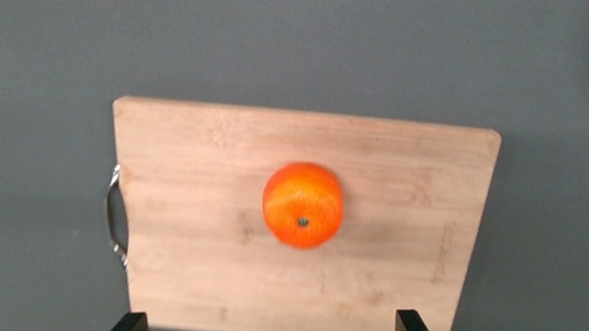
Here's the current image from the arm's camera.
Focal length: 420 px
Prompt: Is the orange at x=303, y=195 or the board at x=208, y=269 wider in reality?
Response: board

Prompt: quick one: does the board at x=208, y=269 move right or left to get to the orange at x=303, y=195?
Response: right

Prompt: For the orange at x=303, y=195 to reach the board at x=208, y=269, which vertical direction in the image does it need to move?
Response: down

